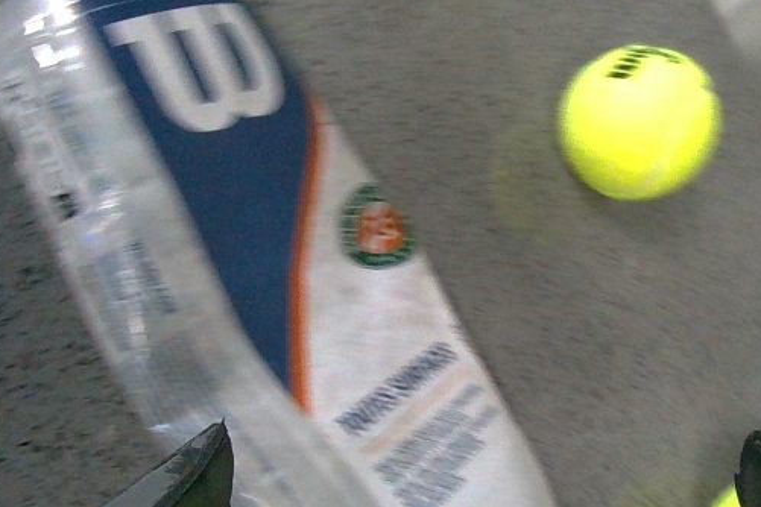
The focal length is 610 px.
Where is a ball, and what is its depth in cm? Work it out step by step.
Location: (641, 108)
Edges: (639, 46), (639, 199)
Span in pixels = 199 − 46 = 153 px
Actual span ≈ 6.8 cm
Depth = focal length × actual span / span in pixels = 610 × 6.8 / 153 = 27.1 cm
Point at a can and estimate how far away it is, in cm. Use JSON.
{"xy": [255, 290], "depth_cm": 16.8}
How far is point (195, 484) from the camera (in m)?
0.085
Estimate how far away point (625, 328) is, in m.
0.309
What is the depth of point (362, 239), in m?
0.193
